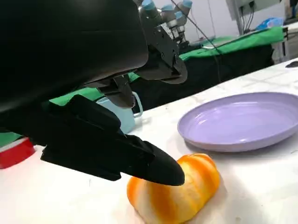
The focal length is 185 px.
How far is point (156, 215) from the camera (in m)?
0.16
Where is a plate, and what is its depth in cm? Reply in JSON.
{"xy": [242, 121], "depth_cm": 32.9}
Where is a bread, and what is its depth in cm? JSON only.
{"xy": [177, 194], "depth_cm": 16.7}
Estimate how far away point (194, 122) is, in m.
0.37
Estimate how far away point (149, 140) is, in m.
0.39
